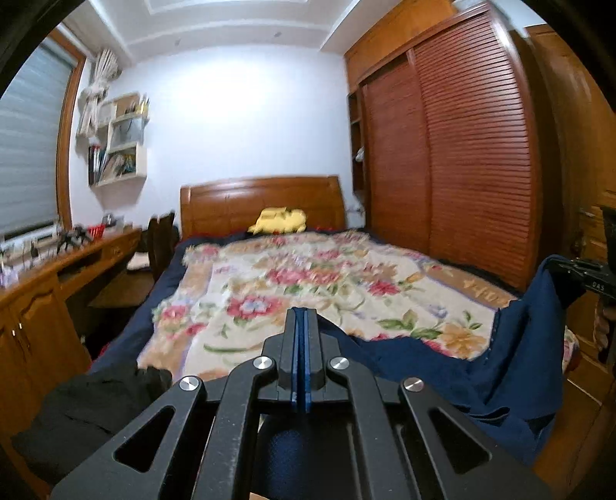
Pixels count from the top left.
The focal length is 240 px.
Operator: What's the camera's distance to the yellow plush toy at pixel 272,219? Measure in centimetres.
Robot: around 176.8 centimetres
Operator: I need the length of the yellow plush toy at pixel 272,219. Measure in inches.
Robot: around 14.8 inches
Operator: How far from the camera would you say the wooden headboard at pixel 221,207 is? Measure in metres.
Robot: around 1.811 metres
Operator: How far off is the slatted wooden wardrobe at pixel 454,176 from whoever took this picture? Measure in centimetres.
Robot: around 96.1 centimetres
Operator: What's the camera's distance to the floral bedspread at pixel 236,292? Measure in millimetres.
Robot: around 914 millimetres
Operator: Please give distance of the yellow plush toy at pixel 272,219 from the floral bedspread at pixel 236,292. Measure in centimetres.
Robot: around 95.8 centimetres
